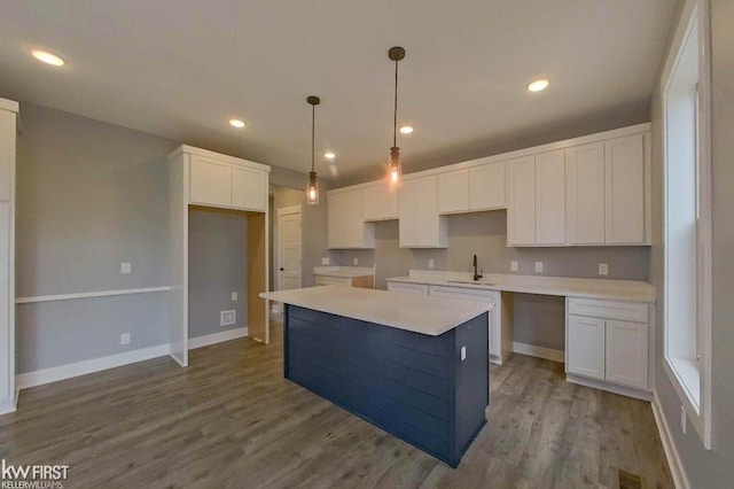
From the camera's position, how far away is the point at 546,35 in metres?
2.03

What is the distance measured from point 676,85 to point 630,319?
6.03 ft

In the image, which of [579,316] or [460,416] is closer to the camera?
[460,416]

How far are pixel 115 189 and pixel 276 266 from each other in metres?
3.33

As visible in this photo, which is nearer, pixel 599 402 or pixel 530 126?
pixel 599 402

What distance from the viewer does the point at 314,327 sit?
2928mm

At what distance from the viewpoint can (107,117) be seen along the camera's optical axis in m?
3.33

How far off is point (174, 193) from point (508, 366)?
4.35 metres

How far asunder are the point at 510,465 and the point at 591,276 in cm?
237

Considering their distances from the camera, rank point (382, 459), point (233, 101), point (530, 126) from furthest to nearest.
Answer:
point (530, 126) > point (233, 101) > point (382, 459)

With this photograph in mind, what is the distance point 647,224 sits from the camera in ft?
9.34

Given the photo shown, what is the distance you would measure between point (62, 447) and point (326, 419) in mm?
1760

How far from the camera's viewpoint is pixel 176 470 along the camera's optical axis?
1.90 meters

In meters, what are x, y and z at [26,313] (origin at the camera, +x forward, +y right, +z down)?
(2.96, -3.21, 0.66)

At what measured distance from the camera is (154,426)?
7.70 feet

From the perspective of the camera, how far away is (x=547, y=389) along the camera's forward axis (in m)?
2.93

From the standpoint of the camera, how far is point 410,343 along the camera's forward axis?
2.18 m

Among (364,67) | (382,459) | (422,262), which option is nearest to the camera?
(382,459)

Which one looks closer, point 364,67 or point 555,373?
point 364,67

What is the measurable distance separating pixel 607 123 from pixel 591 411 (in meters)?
2.84

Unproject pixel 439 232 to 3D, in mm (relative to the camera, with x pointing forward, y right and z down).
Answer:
(4379, 1018, -168)

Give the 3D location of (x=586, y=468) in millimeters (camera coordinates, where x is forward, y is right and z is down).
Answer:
(1896, 1329, 1357)

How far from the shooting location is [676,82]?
2.00m
